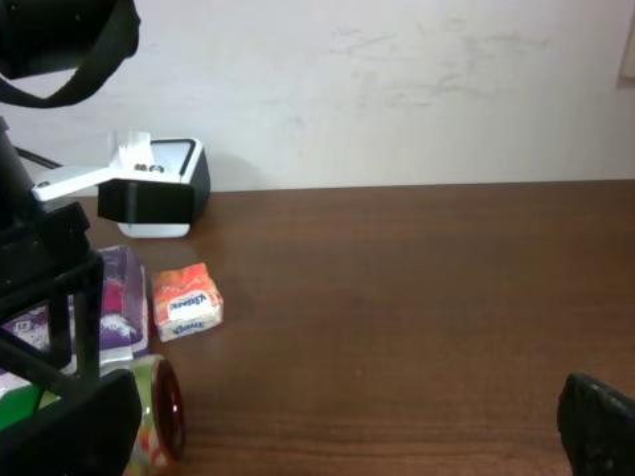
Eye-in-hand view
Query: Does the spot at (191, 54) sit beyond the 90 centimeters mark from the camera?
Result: no
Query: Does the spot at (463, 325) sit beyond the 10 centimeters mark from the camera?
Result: yes
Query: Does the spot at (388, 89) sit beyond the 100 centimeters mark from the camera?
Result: no
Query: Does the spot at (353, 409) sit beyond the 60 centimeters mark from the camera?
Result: no
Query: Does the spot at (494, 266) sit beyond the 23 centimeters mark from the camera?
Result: yes
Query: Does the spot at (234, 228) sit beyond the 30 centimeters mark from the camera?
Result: yes
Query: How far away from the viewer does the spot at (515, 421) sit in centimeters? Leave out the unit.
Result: 27.1
